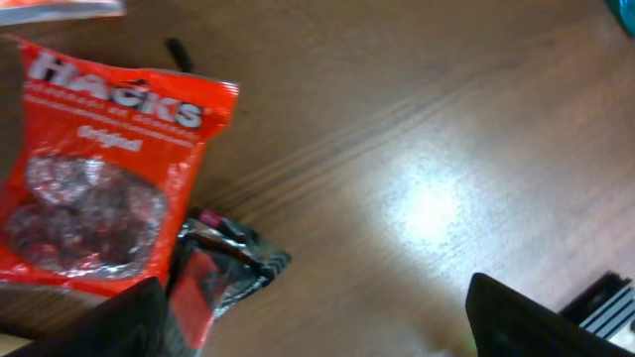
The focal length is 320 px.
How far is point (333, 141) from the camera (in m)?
0.263
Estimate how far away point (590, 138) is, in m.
0.361
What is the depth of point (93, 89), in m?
0.179
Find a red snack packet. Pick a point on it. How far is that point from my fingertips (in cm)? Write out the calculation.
Where the fingertips would meet: pixel (315, 293), depth ≈ 9.5 cm
Red snack packet: pixel (122, 124), depth ≈ 18.5 cm
Ahead = object depth - fingertip depth = 18.5 - 9.5 = 9.0 cm
Right of the fingertips ≈ -11.2 cm
Down from the fingertips ≈ -6.5 cm
Straight-line distance = sqrt(ahead^2 + right^2 + down^2) = sqrt(9.0^2 + (-11.2)^2 + (-6.5)^2) = 15.8 cm
